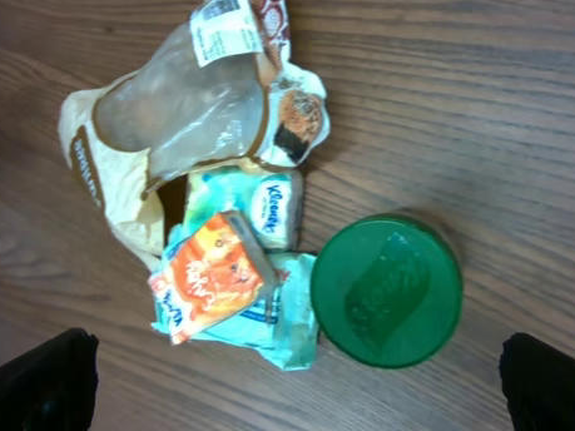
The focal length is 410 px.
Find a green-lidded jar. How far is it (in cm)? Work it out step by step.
Pixel: (387, 291)
Endpoints: (387, 214), (387, 367)
Size in the image = 367 - 214 = 153 px
Physical size ≈ 6.5 cm
Depth = focal length · physical size / size in the image = 410 · 6.5 / 153 = 17.4 cm
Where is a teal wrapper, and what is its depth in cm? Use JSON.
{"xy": [286, 328], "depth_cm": 25.1}
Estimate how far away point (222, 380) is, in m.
0.30
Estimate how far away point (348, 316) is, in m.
0.18
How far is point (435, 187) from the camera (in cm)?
24.6
